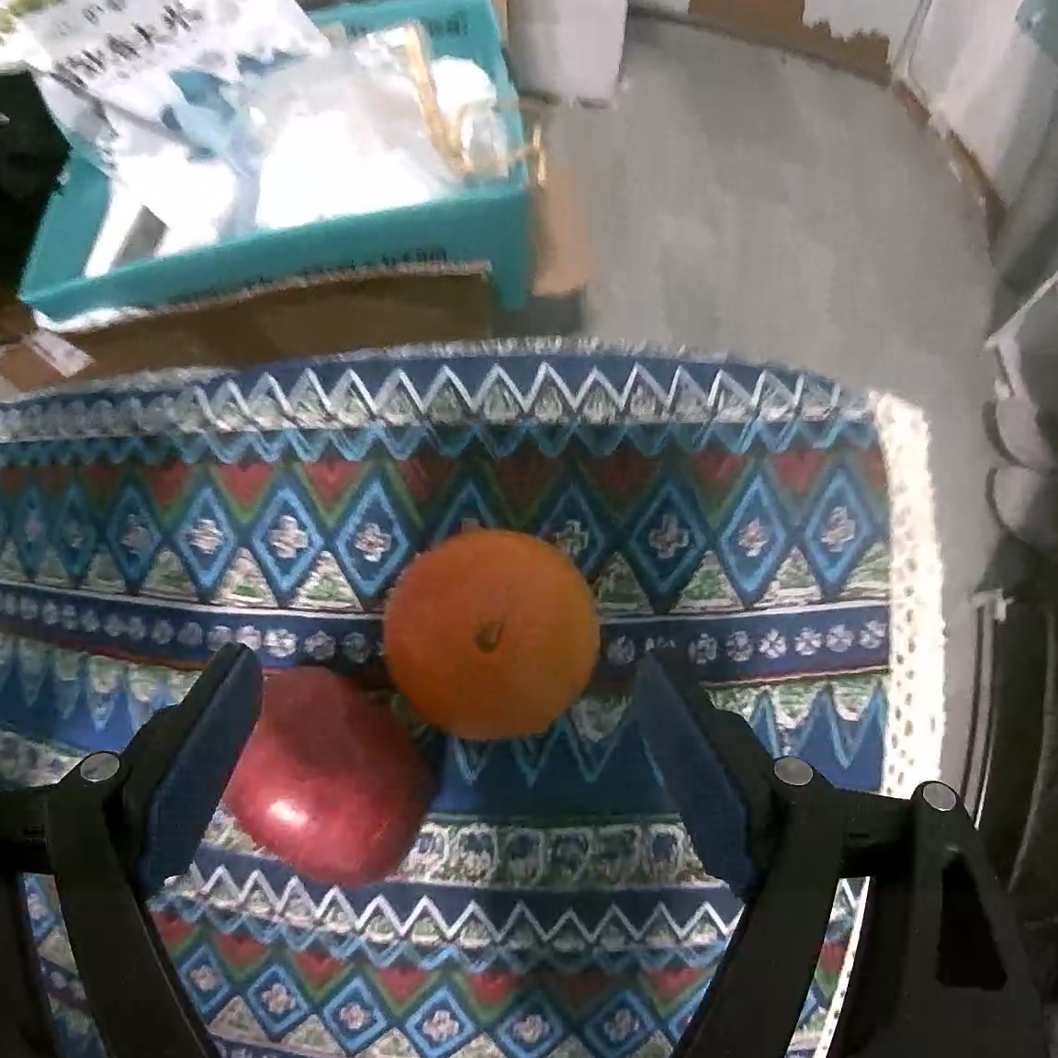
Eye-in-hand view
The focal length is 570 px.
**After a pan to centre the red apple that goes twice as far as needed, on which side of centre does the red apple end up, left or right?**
right

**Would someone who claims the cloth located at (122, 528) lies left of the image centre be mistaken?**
no

